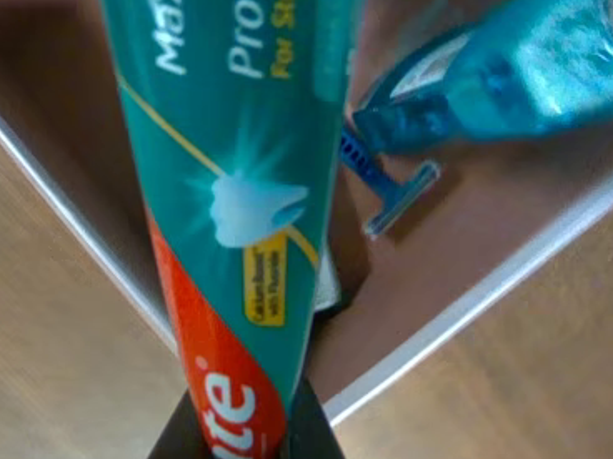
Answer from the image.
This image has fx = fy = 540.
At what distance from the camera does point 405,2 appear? That's 27.1 cm.
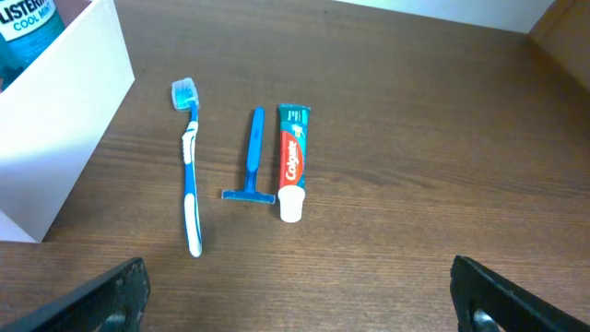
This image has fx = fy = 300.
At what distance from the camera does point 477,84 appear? That's 45.0 cm.
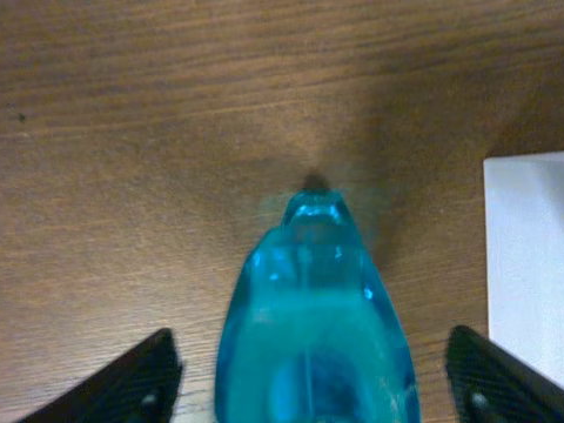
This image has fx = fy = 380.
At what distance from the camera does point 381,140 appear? That's 18.4 cm.
